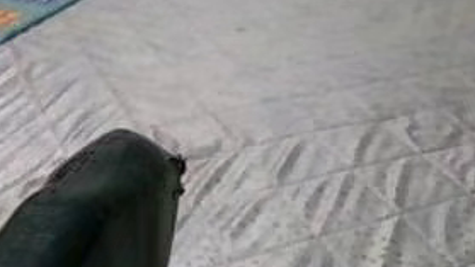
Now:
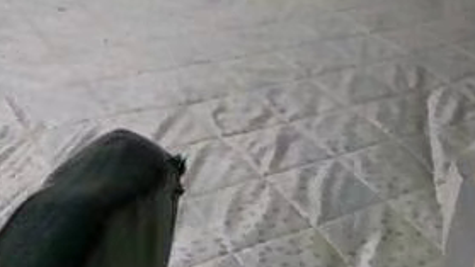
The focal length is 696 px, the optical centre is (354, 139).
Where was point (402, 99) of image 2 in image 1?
out of view
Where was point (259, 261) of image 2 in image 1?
out of view
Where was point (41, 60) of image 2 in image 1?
[234, 78]
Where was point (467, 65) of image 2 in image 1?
out of view
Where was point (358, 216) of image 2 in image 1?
out of view
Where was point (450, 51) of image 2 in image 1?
out of view
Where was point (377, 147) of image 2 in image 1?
out of view
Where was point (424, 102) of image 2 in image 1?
out of view
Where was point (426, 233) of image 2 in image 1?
out of view
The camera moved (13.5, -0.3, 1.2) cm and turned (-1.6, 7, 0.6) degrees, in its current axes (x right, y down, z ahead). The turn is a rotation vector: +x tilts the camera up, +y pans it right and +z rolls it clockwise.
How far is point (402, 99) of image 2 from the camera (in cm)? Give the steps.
Same point in image 1: out of view, so can't triangulate
Depth by eye ≈ 95.0 cm
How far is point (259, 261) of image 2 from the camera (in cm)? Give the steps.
Same point in image 1: out of view, so can't triangulate
Depth by eye ≈ 65.5 cm
